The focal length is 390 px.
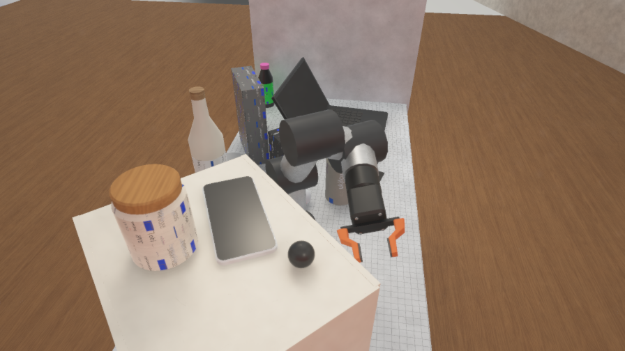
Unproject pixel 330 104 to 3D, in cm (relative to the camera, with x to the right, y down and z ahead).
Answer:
(6.6, -25.4, 139.6)

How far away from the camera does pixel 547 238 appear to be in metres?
1.788

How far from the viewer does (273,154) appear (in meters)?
1.045

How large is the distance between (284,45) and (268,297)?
108.7 cm

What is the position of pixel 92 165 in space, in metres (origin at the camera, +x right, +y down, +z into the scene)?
(-1.262, -0.058, 2.232)

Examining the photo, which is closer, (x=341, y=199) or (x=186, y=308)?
(x=186, y=308)

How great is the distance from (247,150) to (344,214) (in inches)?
12.97

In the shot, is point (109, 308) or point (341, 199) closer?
point (109, 308)

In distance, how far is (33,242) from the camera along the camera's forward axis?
1757 millimetres

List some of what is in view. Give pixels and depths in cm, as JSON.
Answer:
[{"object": "ball", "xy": [301, 254], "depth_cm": 43.4}, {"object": "jar", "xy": [154, 216], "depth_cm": 39.9}, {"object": "box", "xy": [251, 113], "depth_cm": 100.0}, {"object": "phone", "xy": [238, 221], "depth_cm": 50.3}]

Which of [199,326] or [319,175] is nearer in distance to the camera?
[199,326]

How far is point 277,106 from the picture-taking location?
3.494 ft

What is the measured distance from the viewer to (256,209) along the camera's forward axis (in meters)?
0.521

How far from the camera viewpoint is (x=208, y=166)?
865 millimetres

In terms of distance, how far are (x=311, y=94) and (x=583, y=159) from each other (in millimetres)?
1912

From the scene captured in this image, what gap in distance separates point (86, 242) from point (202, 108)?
39.7 cm

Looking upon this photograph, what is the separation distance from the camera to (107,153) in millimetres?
2329

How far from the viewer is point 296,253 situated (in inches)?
17.11
